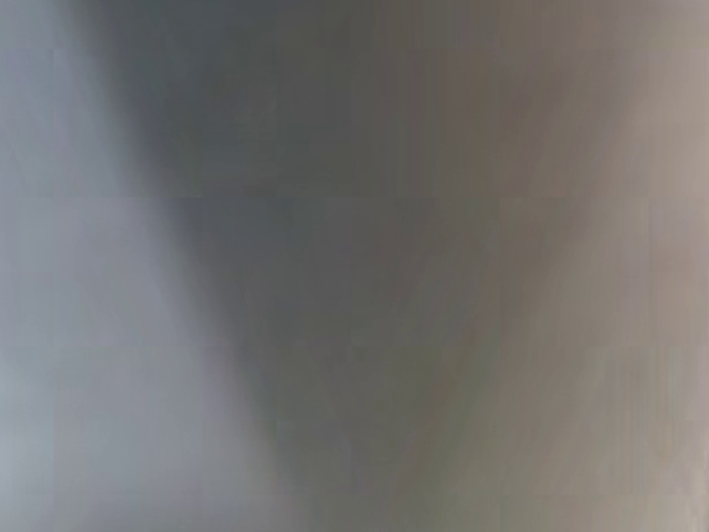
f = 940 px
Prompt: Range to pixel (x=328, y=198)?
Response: 7.1 cm

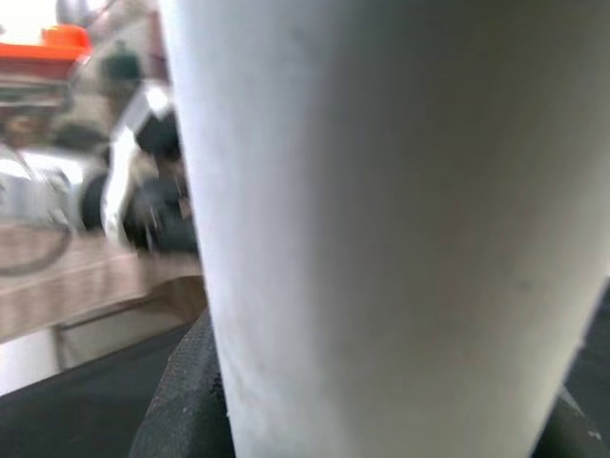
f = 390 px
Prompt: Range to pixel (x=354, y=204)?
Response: 4.9 cm

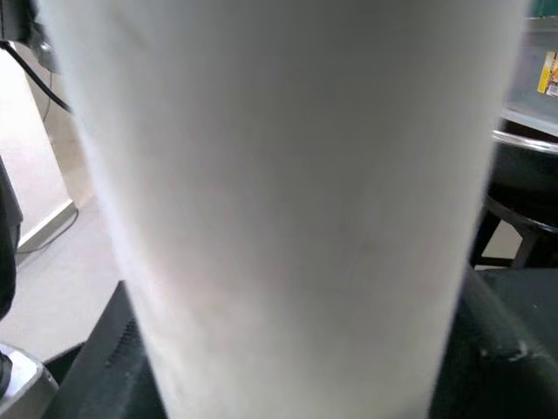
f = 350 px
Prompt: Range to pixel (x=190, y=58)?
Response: 4.4 cm

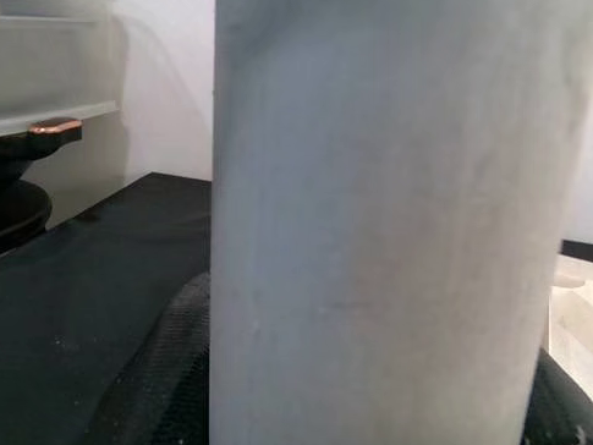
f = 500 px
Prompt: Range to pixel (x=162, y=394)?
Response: 6.0 cm

